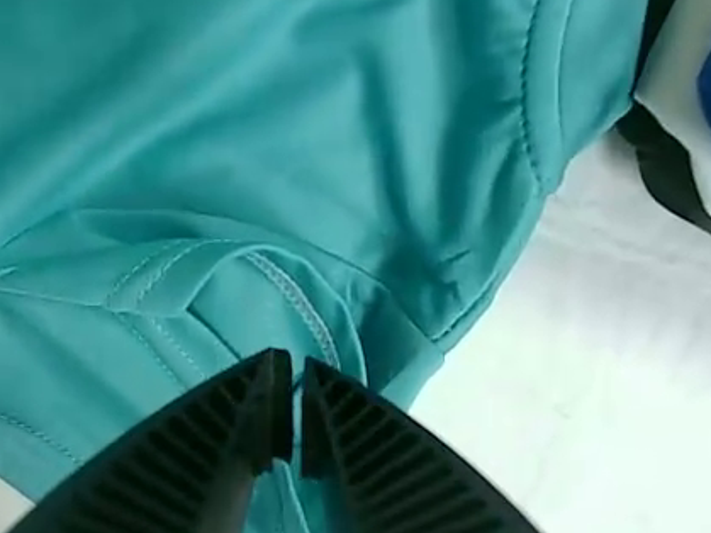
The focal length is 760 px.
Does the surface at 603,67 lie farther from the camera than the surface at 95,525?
Yes.
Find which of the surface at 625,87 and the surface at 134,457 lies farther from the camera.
surface at 625,87
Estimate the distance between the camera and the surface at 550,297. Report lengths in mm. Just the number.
221
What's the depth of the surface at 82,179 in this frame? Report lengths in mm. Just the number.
200
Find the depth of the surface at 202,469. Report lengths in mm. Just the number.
101
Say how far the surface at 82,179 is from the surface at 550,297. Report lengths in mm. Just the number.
134
